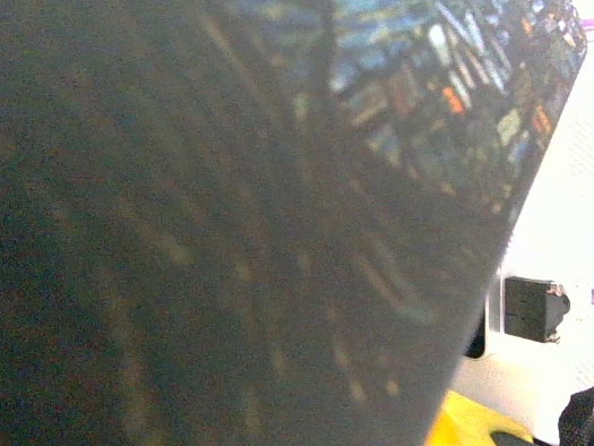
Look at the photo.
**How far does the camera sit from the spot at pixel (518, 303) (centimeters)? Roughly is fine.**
About 17 centimeters.

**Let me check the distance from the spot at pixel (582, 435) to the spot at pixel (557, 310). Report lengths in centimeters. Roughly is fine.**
About 7 centimeters.

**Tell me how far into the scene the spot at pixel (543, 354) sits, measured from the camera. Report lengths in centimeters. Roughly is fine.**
About 17 centimeters.

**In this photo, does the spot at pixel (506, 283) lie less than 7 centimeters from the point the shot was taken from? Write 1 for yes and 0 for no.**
0

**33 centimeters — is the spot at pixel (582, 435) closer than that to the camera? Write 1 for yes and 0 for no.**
1

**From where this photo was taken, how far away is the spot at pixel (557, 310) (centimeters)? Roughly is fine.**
About 17 centimeters.

